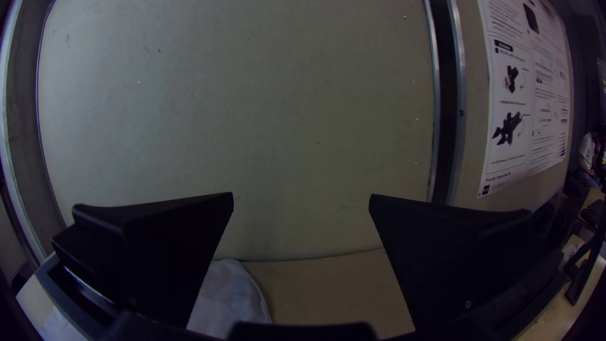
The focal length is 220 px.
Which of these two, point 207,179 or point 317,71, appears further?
point 207,179

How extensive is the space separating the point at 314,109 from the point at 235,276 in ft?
1.439

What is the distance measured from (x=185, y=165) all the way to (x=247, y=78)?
0.254m

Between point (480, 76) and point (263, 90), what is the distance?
57.1 cm

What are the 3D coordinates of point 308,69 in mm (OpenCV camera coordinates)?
(13, -155, 431)

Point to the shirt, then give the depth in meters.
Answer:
(231, 299), 0.368 meters

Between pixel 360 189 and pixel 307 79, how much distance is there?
279mm

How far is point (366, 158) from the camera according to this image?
47.7cm

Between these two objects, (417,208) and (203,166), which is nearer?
(417,208)

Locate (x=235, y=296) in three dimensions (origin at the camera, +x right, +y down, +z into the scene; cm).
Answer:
(-14.6, 33.8, 37.8)

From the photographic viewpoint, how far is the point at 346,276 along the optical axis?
1.429ft

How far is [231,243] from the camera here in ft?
1.685

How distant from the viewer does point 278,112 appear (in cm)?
44.9

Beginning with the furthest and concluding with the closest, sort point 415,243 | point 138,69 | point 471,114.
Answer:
point 471,114
point 138,69
point 415,243

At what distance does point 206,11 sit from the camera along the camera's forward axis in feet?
1.284

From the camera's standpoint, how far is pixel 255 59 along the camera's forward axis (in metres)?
0.423

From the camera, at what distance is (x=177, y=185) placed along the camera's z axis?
1.566 ft

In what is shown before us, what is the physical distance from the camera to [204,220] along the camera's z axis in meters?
0.076
